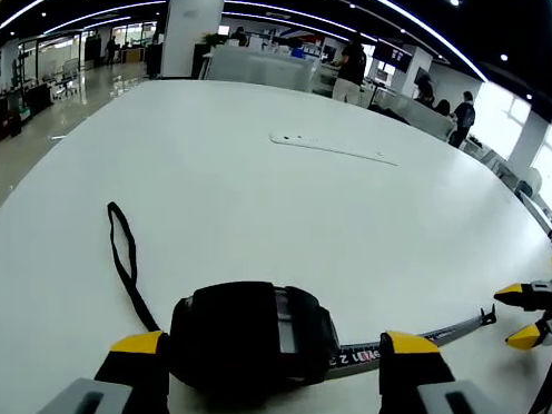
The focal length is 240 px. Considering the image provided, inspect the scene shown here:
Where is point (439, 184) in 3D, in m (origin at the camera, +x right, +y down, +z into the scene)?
(0.413, -0.069, 0.492)

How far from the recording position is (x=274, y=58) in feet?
2.952

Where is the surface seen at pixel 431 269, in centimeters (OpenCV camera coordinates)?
(19.6, 7.5, 24.0)

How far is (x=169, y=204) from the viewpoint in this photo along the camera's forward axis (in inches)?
9.44

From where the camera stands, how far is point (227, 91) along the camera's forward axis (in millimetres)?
693

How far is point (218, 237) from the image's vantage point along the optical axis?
0.218 metres

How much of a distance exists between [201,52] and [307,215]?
4.989 meters

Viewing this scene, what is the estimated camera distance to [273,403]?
112mm

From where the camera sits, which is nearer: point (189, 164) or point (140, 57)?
point (189, 164)

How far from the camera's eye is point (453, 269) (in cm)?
24.9

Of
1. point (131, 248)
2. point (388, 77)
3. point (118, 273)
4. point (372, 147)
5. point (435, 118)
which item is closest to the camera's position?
point (118, 273)

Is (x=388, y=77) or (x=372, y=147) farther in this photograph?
(x=388, y=77)

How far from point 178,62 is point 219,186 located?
5383mm

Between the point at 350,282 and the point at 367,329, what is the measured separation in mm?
51

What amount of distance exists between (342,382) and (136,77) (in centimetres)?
554.2

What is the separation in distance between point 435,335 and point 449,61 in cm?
756.8

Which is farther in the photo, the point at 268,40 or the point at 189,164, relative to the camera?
the point at 268,40

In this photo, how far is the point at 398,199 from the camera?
0.359 meters

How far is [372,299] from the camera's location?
0.634 feet

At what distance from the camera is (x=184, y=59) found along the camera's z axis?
13.435 ft

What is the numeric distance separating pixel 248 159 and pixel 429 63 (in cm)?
742.9

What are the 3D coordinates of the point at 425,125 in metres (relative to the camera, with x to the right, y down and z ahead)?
(1.213, -0.708, 1.563)

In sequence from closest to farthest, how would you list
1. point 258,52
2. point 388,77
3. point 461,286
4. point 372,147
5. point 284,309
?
point 284,309, point 461,286, point 372,147, point 258,52, point 388,77
